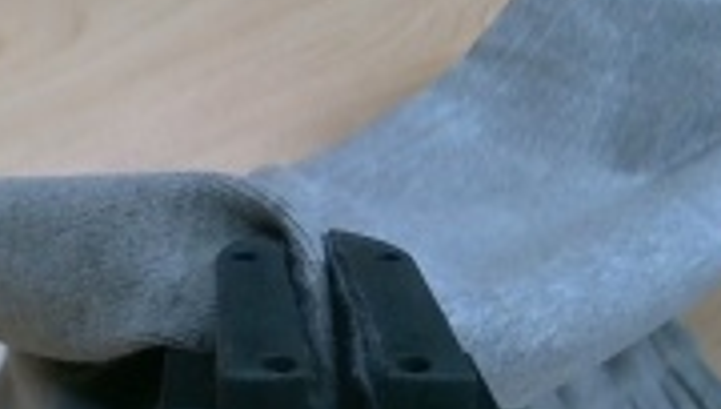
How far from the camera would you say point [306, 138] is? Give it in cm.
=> 29.8
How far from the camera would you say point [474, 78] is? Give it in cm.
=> 23.4
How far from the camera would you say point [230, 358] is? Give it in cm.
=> 7.9
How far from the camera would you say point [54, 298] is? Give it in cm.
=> 11.2
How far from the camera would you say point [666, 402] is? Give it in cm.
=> 27.4
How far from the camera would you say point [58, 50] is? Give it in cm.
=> 27.8
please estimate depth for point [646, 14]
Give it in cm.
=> 23.6
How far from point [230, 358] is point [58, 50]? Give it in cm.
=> 22.7
